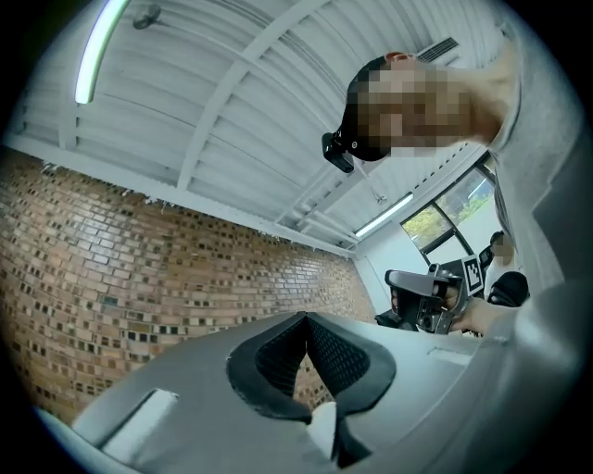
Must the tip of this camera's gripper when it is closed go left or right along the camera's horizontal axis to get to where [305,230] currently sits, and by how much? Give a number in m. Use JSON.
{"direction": "right", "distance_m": 0.100}

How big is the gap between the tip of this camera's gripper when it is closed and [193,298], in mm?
1036

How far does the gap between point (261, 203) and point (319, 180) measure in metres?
0.843

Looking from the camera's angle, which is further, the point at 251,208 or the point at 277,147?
the point at 251,208

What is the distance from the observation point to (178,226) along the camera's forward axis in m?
0.950

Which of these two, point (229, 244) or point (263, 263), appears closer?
point (229, 244)

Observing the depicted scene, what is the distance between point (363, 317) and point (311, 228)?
1771 millimetres

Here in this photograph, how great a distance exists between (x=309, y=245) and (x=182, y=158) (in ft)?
6.510

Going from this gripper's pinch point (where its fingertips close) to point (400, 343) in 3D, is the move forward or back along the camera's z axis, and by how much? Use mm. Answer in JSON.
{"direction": "back", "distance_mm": 58}

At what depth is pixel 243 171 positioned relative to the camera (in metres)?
1.416

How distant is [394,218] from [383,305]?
1895mm

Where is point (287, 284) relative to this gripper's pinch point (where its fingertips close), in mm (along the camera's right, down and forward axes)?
(-121, 444, 1324)

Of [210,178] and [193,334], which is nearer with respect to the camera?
[193,334]

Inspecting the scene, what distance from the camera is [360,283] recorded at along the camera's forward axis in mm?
2747

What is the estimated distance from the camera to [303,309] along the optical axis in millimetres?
1372

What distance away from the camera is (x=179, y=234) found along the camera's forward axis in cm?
92.4

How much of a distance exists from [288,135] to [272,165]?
0.365 m

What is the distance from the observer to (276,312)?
45.35 inches

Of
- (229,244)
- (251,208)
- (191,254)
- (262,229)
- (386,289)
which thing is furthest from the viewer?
(386,289)

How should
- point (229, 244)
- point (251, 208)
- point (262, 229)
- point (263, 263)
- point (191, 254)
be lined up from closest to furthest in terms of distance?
1. point (191, 254)
2. point (229, 244)
3. point (263, 263)
4. point (262, 229)
5. point (251, 208)

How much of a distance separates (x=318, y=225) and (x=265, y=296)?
128.8 cm

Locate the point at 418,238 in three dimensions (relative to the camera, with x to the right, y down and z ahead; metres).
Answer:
(2.696, 0.015, 2.589)

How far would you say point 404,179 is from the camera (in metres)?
2.075

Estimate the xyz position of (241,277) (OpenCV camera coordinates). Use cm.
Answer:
(-48.8, 34.0, 112.7)

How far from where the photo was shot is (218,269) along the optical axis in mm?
1016

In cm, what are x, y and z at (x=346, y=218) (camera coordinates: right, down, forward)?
(94.4, -36.6, 262.5)

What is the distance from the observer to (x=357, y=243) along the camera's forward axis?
3.029 metres
